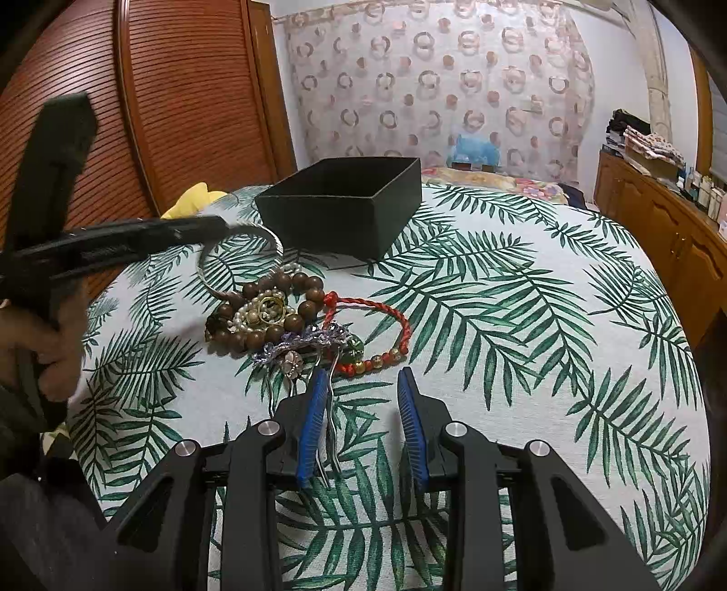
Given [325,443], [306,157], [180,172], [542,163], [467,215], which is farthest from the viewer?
[306,157]

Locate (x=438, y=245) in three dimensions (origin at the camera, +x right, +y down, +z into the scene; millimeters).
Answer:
(68, -54, 237)

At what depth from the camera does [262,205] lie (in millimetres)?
246

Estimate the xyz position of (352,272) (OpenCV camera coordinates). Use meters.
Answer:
(-0.007, -0.027, 0.223)

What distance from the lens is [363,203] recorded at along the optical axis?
0.197 meters

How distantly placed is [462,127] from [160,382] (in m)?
2.154

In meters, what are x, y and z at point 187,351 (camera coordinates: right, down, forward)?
(-0.133, 0.034, 0.182)

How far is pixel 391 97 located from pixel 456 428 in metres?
2.211

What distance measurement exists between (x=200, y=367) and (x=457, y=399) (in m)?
0.166

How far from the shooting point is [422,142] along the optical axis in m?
1.789

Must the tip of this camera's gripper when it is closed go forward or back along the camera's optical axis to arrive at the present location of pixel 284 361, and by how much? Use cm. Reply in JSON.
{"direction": "forward", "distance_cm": 2.3}

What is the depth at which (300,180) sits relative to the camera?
0.292 m

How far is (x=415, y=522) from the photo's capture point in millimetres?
90

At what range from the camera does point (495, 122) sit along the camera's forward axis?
1.483 m

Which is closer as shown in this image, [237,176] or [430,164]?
[237,176]

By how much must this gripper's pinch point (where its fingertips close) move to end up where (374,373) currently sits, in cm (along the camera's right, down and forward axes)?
(0.6, 0.0, 2.2)

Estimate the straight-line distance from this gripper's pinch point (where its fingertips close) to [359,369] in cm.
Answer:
2.0

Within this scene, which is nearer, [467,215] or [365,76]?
[467,215]

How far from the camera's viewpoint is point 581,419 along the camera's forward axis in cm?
10.5

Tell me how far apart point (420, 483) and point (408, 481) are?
0.167 ft

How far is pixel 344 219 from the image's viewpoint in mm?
215

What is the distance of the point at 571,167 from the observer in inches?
54.87

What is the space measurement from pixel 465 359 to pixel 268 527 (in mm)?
131

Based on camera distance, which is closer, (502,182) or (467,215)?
(467,215)

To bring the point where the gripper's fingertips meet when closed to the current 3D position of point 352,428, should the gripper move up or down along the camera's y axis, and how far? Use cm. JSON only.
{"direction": "down", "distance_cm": 2.3}

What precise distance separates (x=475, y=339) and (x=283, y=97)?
2564mm

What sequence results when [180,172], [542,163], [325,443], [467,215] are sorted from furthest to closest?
[542,163], [180,172], [467,215], [325,443]
